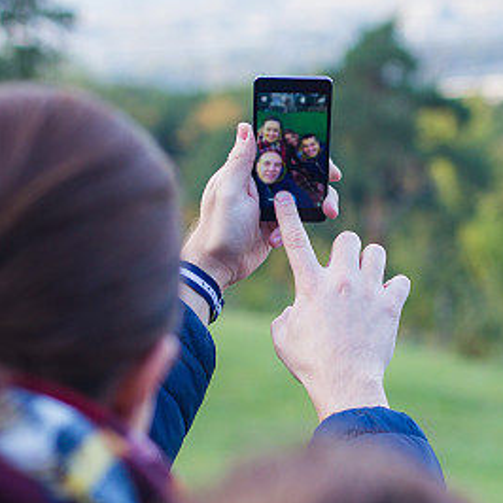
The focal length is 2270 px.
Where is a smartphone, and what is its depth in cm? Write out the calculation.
Position in the image: (292, 142)
Endpoints: (292, 76), (305, 220)
Apparent size = √((305 − 292)² + (220 − 76)²) = 145 px
True size ≈ 14.0 cm
Distance = focal length × true size ÷ apparent size = 2270 × 14.0 ÷ 145 = 219.2 cm
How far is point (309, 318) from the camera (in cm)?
204.1
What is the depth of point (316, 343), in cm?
202.4
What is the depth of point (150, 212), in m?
1.54
